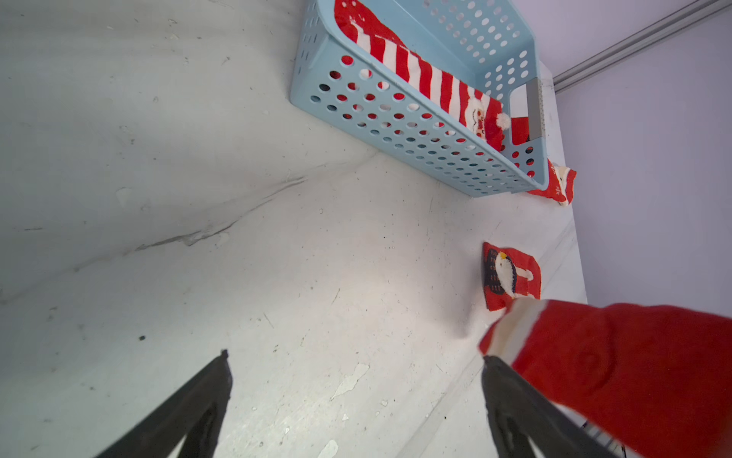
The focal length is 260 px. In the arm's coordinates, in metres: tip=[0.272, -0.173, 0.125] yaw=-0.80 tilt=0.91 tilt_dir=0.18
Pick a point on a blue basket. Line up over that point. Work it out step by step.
Blue basket: at (474, 39)
Spot straight below the gripper: (272, 335)
Error right in the picture ≈ 0.226 m
Error up in the picture ≈ 0.339 m
Picture right, in the arm's axes = (cos(yaw), sin(yaw)) = (cos(-0.80), sin(-0.80)) = (0.697, -0.717)
Picture up, in the arm's axes = (-sin(yaw), cos(yaw)) = (0.717, 0.697)
Move = error right × picture right + error up × picture up = 0.226 × (0.697, -0.717) + 0.339 × (0.717, 0.697) = (0.401, 0.074) m
Target = tip + move = (0.272, -0.173) + (0.401, 0.074) = (0.673, -0.099) m
Length of the move = √(0.401² + 0.074²) = 0.408 m
Lined up to begin with (within 0.02 m)? 0.408 ≥ 0.02, so no
